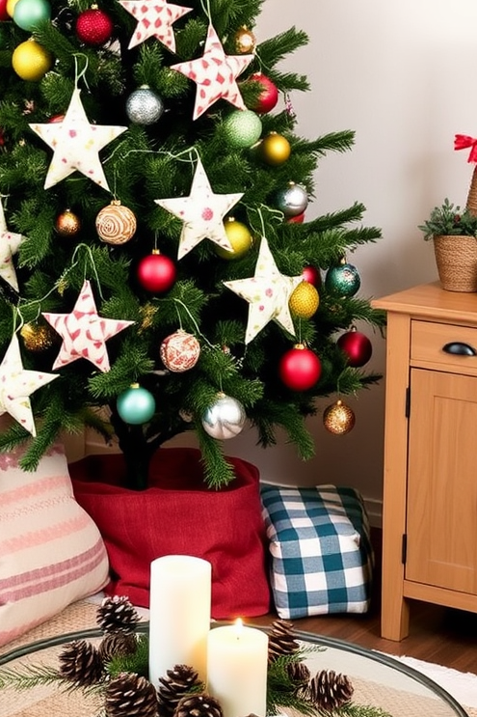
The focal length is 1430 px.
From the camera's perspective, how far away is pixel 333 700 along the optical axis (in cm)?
182

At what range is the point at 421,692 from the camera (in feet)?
6.30

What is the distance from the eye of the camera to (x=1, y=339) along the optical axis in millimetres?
2930

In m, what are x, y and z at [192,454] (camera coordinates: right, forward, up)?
(-0.12, 3.56, -0.24)

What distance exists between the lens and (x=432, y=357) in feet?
9.80

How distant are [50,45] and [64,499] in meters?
0.97

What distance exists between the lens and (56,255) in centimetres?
300

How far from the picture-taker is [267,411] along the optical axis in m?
3.17

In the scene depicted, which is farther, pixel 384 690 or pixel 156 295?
pixel 156 295

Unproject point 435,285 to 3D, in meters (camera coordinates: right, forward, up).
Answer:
(0.45, 3.26, 0.17)

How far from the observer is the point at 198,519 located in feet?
10.5

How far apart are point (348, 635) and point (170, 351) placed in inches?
30.1

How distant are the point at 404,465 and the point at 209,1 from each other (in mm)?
1060

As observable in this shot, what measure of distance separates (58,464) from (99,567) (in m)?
0.24

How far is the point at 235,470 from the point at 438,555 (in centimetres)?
57

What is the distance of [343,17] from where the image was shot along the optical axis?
366cm

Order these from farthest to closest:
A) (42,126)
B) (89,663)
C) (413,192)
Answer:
(413,192), (42,126), (89,663)

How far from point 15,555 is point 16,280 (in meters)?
0.57

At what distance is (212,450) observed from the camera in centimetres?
303

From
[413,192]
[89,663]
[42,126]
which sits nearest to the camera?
[89,663]

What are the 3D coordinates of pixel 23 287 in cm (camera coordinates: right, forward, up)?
(-47, 310, 16)

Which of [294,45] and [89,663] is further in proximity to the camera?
[294,45]
